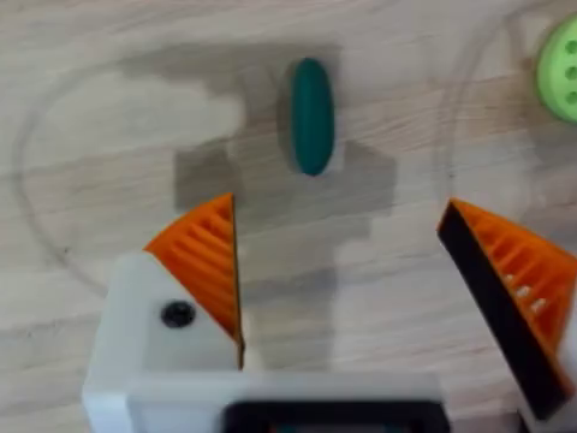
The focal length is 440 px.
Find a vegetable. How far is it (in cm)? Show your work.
Position in the image: (310, 99)
Endpoints: (313, 59), (313, 175)
Apparent size = 175 − 59 = 116 px
Physical size ≈ 8.9 cm
Distance = focal length × physical size / apparent size = 440 × 8.9 / 116 = 33.8 cm
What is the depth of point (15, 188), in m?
0.38
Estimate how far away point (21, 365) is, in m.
0.40
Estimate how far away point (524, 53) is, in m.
0.37
